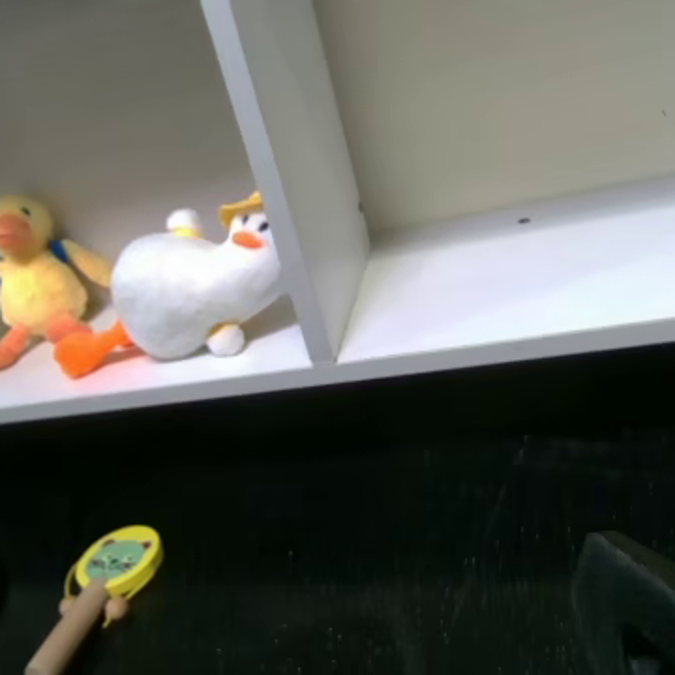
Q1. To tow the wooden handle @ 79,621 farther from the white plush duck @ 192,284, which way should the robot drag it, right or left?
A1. Left.

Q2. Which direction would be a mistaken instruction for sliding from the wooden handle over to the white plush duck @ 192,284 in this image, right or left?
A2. Left.

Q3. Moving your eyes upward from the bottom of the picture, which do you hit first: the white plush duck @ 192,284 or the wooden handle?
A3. The wooden handle.

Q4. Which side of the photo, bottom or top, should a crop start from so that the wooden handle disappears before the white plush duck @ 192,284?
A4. Bottom.

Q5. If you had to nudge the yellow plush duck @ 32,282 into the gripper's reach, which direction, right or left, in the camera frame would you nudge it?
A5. Right.

